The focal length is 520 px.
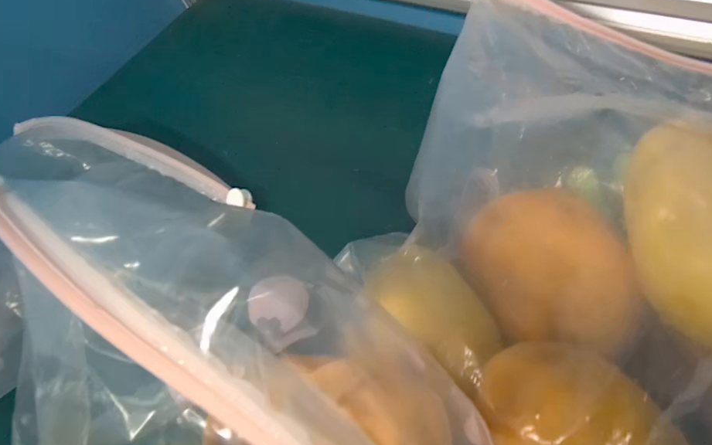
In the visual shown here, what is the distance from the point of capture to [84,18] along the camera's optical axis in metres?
0.622

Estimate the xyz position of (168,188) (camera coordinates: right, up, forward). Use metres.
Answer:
(-0.124, 0.019, 0.391)

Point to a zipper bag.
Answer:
[155, 296]

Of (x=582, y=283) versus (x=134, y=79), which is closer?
(x=582, y=283)

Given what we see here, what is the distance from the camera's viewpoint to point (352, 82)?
1.470 feet

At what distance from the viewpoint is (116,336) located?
0.131 meters

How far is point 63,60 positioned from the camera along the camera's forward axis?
0.613m

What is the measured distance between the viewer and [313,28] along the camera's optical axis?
524 mm

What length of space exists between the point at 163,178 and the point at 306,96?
0.131 meters

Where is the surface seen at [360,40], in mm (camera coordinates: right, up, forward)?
(9, 145, 480)

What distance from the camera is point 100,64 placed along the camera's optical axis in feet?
2.096

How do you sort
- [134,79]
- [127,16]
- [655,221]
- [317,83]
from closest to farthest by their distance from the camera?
[655,221]
[317,83]
[134,79]
[127,16]

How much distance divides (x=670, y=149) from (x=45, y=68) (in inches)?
23.81

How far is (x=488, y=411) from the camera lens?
170mm

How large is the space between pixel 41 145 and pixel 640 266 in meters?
0.447

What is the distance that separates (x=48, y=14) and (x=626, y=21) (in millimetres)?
553

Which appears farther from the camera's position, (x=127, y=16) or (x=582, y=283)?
(x=127, y=16)

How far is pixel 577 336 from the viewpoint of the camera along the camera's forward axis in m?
0.187
